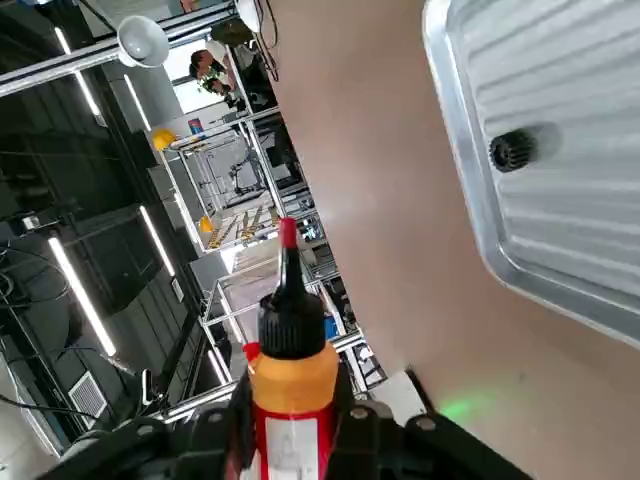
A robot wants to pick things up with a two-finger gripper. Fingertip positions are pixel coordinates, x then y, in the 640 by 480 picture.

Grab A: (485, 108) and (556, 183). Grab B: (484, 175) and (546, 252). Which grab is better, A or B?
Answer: A

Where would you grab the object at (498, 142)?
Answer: [[502, 114], [528, 185]]

